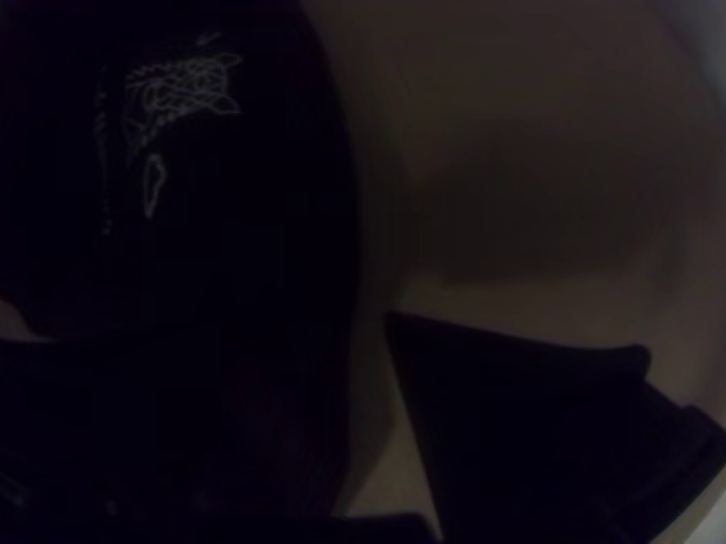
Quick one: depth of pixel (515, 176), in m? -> ~0.15 m.
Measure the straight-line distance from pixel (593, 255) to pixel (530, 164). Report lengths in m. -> ~0.06 m.
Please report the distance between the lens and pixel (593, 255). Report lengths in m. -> ~0.15 m.
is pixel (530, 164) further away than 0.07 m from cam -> Yes.
